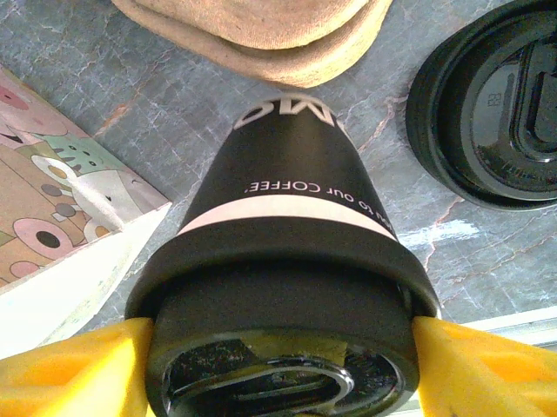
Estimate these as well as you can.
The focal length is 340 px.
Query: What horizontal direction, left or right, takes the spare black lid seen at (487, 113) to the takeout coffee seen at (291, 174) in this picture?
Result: left
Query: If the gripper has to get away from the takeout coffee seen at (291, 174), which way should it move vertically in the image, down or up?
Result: down
